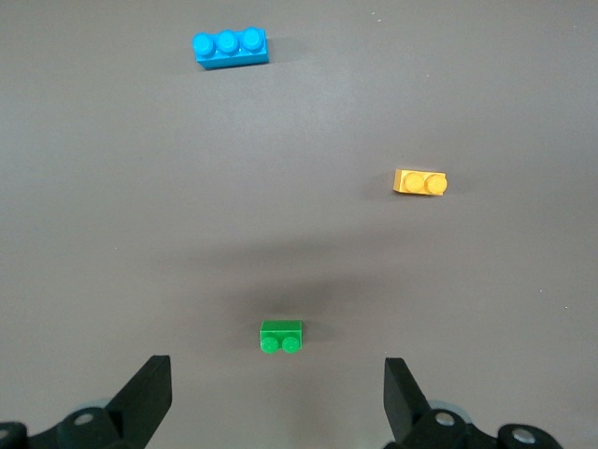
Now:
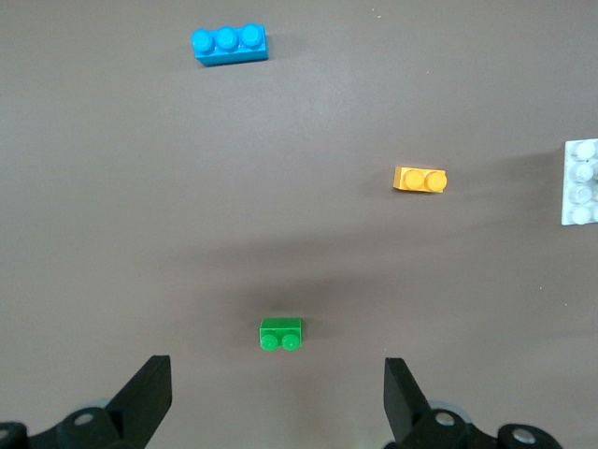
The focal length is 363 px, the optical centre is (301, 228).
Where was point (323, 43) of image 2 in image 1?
[324, 47]
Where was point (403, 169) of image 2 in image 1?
[403, 172]
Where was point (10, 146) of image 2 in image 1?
[12, 149]
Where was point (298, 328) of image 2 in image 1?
[298, 331]
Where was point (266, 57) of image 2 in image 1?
[267, 60]
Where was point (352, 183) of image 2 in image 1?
[352, 186]
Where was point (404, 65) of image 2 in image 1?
[404, 69]
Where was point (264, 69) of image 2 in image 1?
[265, 72]
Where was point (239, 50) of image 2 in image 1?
[240, 53]
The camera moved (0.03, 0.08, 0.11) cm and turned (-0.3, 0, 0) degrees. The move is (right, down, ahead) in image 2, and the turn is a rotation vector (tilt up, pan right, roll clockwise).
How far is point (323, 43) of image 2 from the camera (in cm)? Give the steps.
Match in image 1: (324, 47)
Lens distortion: small
Corrected for the turn = (324, 47) rotated by (0.3, 0, 0) degrees = (324, 45)
Shift in y = 45 − 43 = 2 px, too small to triangulate
Depth ≈ 50.5 cm
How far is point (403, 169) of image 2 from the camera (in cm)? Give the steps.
Match in image 1: (403, 172)
Lens distortion: small
Corrected for the turn = (403, 172) rotated by (0.3, 0, 0) degrees = (403, 170)
Shift in y = 170 − 169 = 1 px, too small to triangulate
Depth ≈ 50.8 cm
